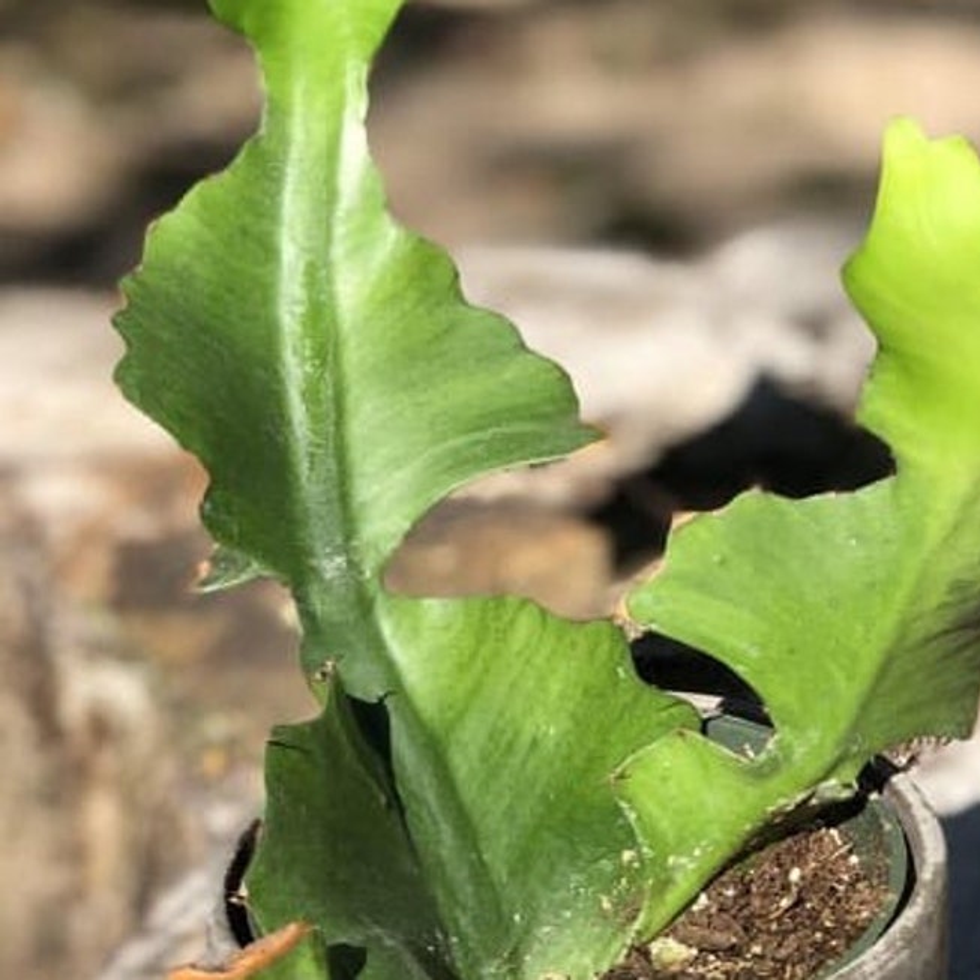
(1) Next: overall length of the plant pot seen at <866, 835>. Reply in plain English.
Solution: About 12.0 cm, I think.
